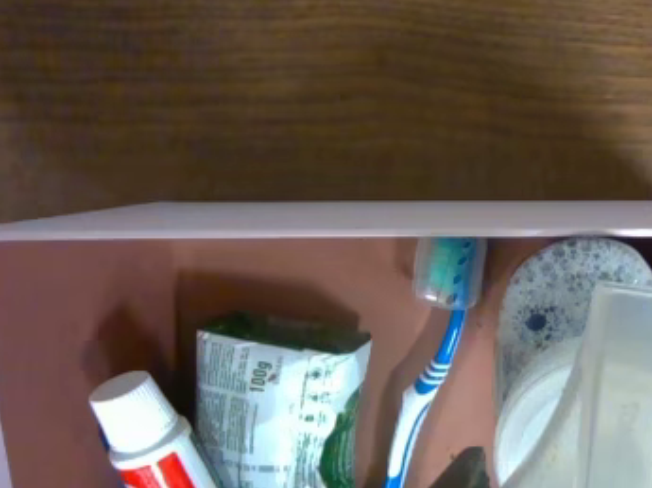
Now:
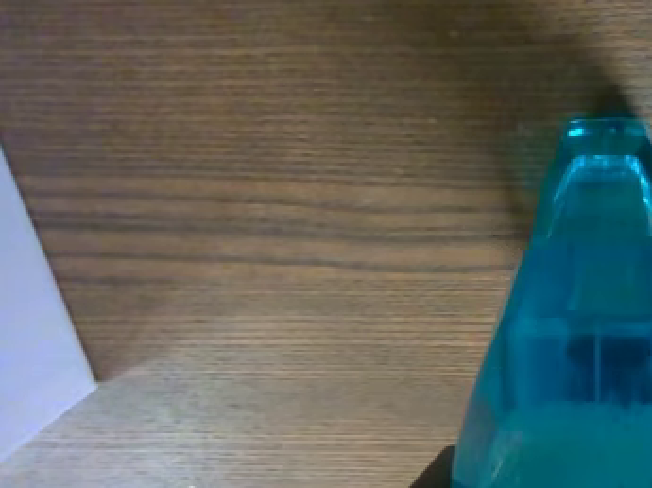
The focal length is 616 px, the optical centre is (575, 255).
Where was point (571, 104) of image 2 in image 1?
out of view
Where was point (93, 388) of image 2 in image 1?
out of view
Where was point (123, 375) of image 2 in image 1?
out of view
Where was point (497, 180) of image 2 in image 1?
out of view
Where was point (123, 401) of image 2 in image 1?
out of view
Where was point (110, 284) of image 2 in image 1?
out of view
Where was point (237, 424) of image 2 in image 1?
out of view
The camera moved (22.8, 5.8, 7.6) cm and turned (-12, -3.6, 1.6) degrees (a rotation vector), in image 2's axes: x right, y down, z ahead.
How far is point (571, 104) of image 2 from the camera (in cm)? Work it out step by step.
In image 1: out of view, so can't triangulate
Estimated depth: about 17.9 cm
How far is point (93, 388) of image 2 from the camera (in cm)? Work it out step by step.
In image 1: out of view, so can't triangulate
Estimated depth: about 21.8 cm
